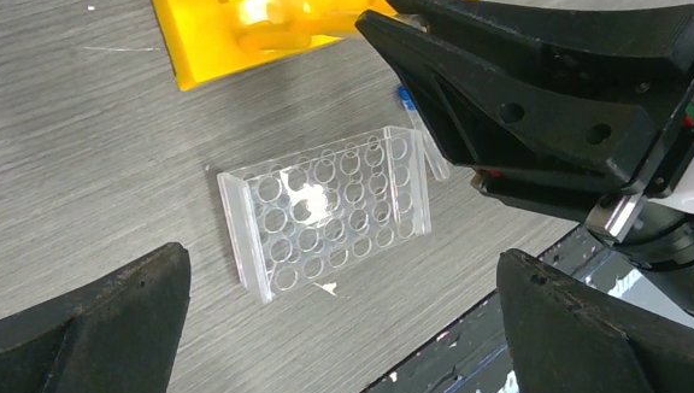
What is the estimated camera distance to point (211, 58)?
0.28 meters

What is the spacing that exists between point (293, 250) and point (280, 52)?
0.384ft

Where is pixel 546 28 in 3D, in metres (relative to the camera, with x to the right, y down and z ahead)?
(0.074, -0.062, 0.190)

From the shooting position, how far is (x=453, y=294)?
45.5 centimetres

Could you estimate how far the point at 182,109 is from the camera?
29.2 centimetres

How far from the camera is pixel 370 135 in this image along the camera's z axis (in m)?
0.36

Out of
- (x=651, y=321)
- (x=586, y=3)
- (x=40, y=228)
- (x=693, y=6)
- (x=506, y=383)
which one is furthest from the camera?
(x=506, y=383)

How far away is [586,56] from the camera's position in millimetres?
181

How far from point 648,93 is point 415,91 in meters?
0.10

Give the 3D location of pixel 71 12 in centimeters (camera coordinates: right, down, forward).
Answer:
(-13.4, -9.0, 25.2)

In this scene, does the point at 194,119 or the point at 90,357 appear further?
the point at 194,119

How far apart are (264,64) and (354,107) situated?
7.2cm

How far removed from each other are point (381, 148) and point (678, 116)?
0.20 metres

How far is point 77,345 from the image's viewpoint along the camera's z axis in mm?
88

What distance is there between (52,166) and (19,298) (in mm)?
69

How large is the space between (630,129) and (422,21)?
3.91 inches

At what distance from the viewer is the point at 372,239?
0.35 m

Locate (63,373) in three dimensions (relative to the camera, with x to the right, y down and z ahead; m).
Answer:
(-0.046, 0.029, 0.084)

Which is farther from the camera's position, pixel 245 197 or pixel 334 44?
pixel 334 44

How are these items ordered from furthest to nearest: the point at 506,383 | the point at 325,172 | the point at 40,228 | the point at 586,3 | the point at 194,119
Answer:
the point at 506,383, the point at 586,3, the point at 325,172, the point at 194,119, the point at 40,228

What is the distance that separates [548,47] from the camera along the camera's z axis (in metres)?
0.19

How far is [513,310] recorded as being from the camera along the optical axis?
0.13 meters
